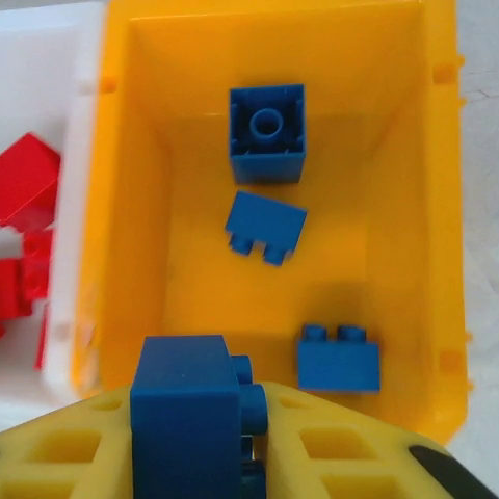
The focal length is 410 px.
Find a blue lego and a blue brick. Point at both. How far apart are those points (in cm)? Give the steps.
Blue lego: pixel (266, 120), depth ~ 17.5 cm
Blue brick: pixel (342, 364), depth ~ 16.3 cm
Offset in the image plane ~ 10.6 cm
Depth offset = 17.5 - 16.3 = 1.2 cm
Straight-line distance = sqrt(offset in the image plane**2 + depth offset**2) = sqrt(10.6**2 + 1.2**2) = 10.7 cm
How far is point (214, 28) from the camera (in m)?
0.149
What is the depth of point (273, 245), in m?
0.173
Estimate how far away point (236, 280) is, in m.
0.205
